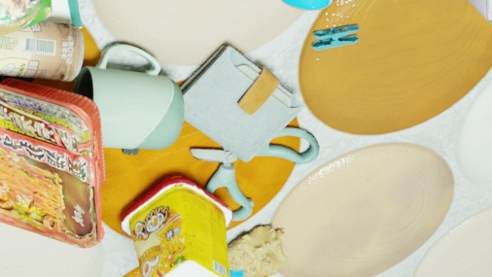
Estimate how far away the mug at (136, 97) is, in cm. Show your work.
Edges: (129, 42), (129, 153)
Actual size across the view ~ 11.9 cm
Apparent size = 153 - 42 = 111 px
Focal length ~ 890 px
Distance from the camera = focal length * actual size / apparent size = 890 * 11.9 / 111 = 95.4 cm
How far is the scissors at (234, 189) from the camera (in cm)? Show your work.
Edges: (207, 183), (316, 158)
Actual size across the view ~ 13.8 cm
Apparent size = sqrt((316 - 207)**2 + (183 - 158)**2) = 112 px
Distance from the camera = focal length * actual size / apparent size = 890 * 13.8 / 112 = 109.7 cm
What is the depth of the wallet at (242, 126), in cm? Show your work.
Edges: (202, 65), (285, 134)
Actual size across the view ~ 12.3 cm
Apparent size = sqrt((285 - 202)**2 + (134 - 65)**2) = 108 px
Distance from the camera = focal length * actual size / apparent size = 890 * 12.3 / 108 = 101.4 cm
